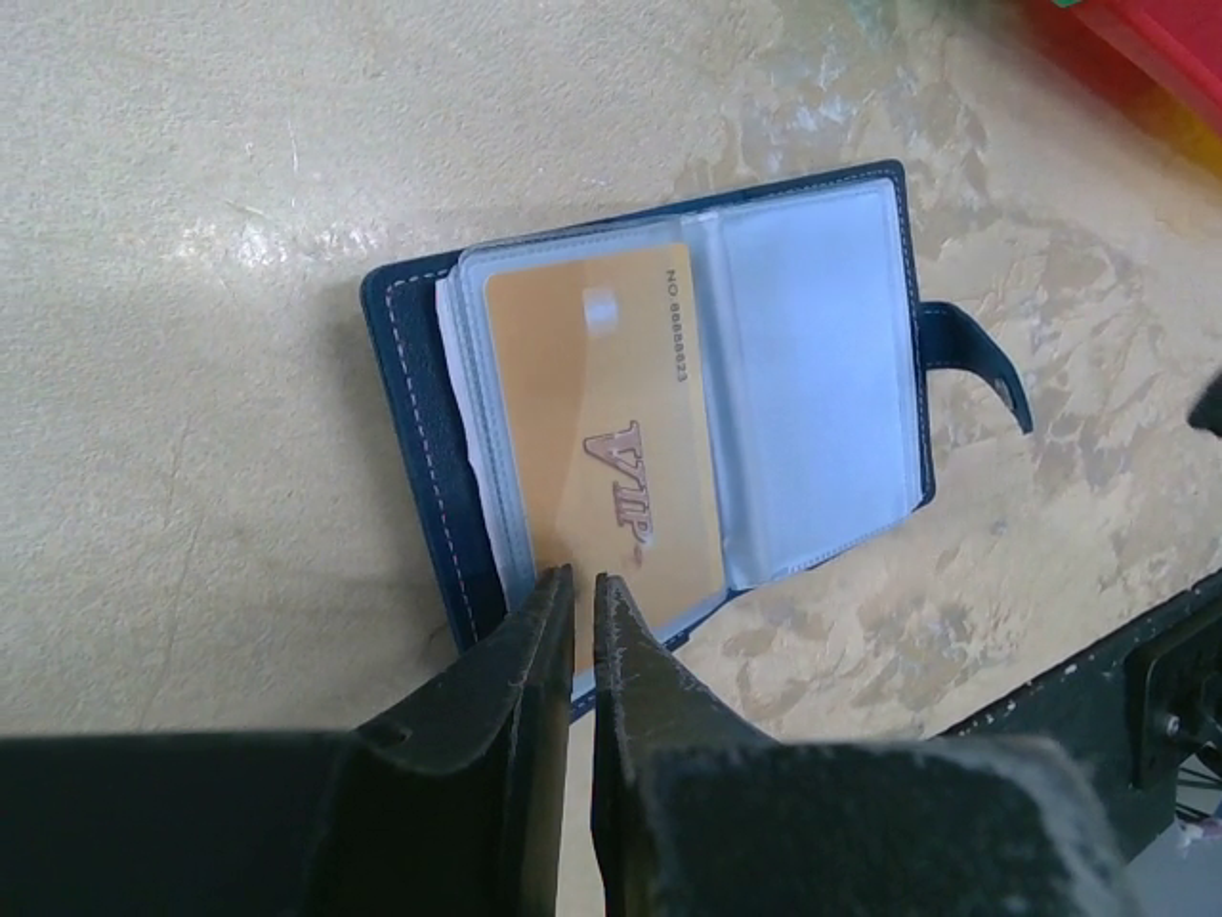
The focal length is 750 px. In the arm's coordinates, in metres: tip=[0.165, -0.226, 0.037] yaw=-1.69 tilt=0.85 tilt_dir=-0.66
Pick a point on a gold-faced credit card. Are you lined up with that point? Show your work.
Gold-faced credit card: pixel (592, 411)
Where the gripper would land if lowered straight down: (527, 557)
Gap right in the picture ≈ 0.007 m
Gap up in the picture ≈ 0.034 m
Picture right, in the arm's axes = (cos(yaw), sin(yaw)) = (cos(-1.69), sin(-1.69)) = (-0.119, -0.993)
Picture up, in the arm's axes = (-sin(yaw), cos(yaw)) = (0.993, -0.119)
Move = gap right × picture right + gap up × picture up = 0.007 × (-0.119, -0.993) + 0.034 × (0.993, -0.119) = (0.033, -0.011) m
New position = tip + move = (0.165, -0.226) + (0.033, -0.011) = (0.198, -0.237) m
Length of the move = √(0.033² + (-0.011)²) = 0.035 m
Lined up (within 0.02 m)? 0.035 ≥ 0.02, so no
